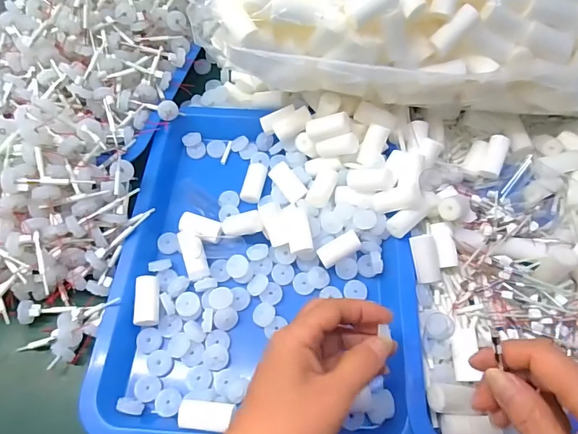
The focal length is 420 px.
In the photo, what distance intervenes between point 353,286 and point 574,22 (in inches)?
11.67

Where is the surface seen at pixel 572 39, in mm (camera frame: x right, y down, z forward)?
(248, -155, 360)

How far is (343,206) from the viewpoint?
39.9 cm

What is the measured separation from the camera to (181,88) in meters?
0.47

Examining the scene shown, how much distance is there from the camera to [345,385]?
24.7 centimetres

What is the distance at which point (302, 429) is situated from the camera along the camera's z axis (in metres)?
0.23

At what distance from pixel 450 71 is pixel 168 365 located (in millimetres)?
355

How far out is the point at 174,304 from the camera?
372 mm

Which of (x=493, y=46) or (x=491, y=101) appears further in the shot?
(x=491, y=101)

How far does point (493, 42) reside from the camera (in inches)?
14.09

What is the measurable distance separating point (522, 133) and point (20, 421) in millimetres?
549

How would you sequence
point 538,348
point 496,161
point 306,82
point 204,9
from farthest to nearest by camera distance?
point 496,161 > point 306,82 > point 204,9 > point 538,348

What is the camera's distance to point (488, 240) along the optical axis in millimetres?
375

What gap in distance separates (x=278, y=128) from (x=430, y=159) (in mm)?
151

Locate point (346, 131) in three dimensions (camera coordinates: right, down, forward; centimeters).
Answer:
(5.5, -8.1, 39.4)

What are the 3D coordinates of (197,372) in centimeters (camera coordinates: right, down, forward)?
(-7.7, 13.0, 35.3)

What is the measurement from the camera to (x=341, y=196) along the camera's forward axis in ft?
1.33

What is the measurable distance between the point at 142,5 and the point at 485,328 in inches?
19.10

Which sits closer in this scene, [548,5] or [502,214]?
[548,5]

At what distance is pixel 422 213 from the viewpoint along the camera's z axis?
376 millimetres

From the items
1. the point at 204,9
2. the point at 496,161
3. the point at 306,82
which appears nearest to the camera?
the point at 204,9

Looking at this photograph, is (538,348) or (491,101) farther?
(491,101)

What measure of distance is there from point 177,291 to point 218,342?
5.9 cm
